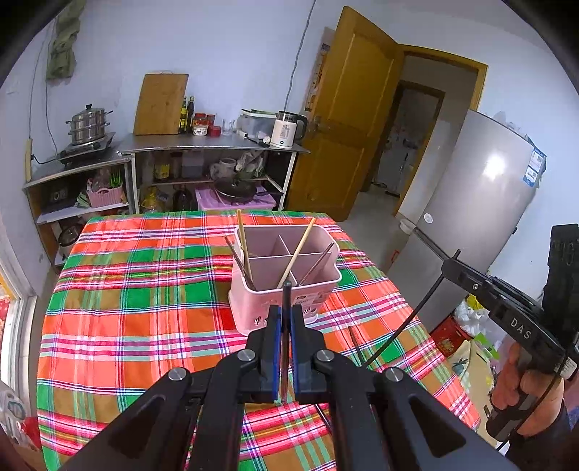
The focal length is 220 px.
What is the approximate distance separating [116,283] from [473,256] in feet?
4.360

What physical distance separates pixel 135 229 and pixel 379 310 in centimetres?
58.8

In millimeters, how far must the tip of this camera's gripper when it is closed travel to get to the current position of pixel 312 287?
172

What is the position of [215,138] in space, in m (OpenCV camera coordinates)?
(-0.451, -0.728, 1.222)

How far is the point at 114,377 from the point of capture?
200mm

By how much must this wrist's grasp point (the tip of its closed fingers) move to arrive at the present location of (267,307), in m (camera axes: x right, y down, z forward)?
(-0.025, 0.038, 0.165)

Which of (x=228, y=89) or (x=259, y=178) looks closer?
(x=228, y=89)

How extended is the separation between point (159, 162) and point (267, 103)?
0.914 meters

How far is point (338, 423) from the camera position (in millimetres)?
49

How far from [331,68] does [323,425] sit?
5.773ft

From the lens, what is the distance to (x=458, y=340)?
97.9 centimetres

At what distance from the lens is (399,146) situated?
316.6cm

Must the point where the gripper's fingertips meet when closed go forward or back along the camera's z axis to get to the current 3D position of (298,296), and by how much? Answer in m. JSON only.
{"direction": "forward", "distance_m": 0.172}

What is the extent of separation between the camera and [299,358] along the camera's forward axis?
7.9 centimetres

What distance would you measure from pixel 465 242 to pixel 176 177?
180.0 cm

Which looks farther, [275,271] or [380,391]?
[275,271]

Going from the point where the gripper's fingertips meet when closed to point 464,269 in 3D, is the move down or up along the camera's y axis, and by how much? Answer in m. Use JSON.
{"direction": "up", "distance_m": 0.021}

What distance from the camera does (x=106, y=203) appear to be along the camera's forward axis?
2.927 feet

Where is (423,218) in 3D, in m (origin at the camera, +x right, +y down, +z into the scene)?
(0.748, -0.192, 1.039)

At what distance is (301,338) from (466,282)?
156mm

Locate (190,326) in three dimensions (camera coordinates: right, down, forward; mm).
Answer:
(-147, 112, 306)

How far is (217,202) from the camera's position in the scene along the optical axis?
137.4 cm

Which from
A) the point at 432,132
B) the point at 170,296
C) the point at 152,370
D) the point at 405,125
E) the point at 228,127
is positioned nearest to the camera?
the point at 152,370

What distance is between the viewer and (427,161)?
229.4 centimetres

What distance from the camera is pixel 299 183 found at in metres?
1.670

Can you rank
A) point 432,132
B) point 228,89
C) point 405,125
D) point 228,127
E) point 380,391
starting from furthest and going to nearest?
point 405,125 → point 432,132 → point 228,127 → point 228,89 → point 380,391

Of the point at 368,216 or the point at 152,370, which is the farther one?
the point at 368,216
